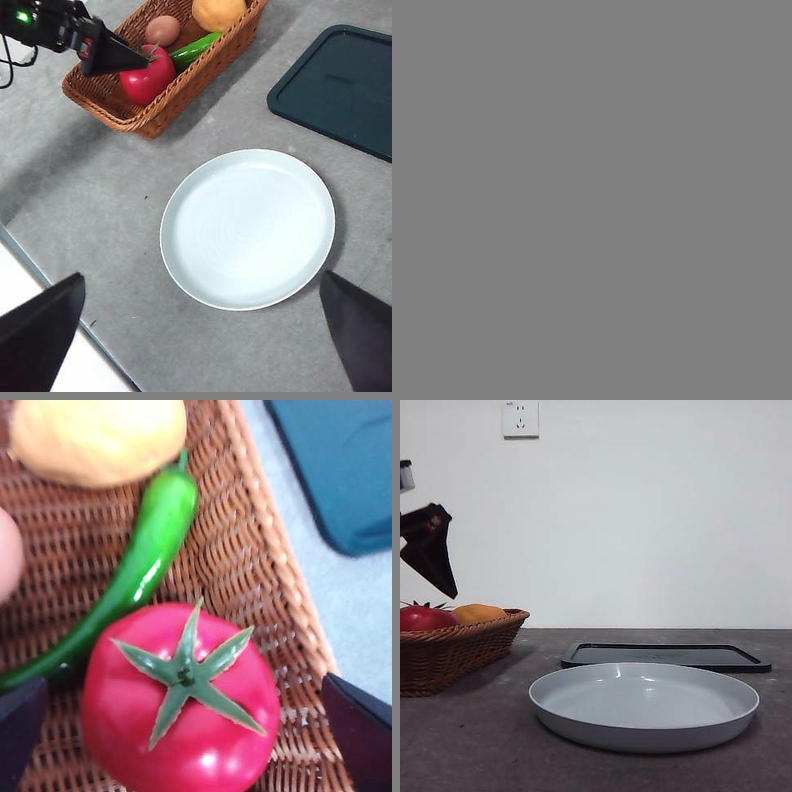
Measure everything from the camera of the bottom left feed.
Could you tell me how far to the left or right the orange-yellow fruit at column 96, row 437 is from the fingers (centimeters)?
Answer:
4.5 centimeters left
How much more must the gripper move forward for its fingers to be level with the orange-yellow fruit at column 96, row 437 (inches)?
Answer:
3.6 inches
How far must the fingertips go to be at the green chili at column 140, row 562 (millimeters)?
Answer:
83 millimeters
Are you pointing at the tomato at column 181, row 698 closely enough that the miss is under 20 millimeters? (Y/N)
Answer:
Y
